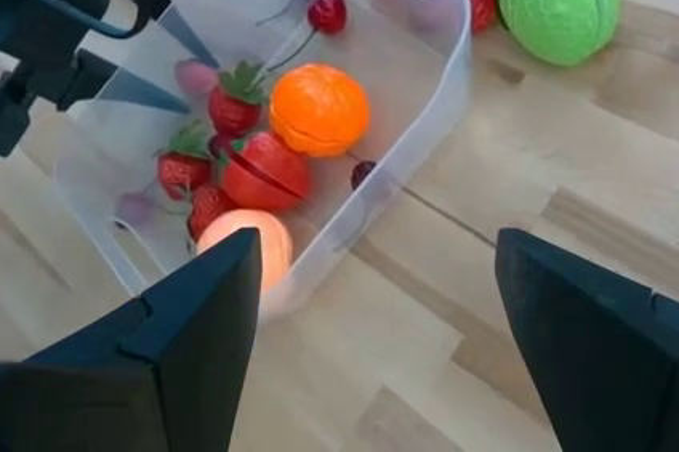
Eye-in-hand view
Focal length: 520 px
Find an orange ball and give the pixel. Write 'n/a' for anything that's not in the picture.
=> 317,109
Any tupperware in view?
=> yes
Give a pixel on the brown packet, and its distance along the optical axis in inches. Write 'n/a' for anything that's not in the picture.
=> n/a
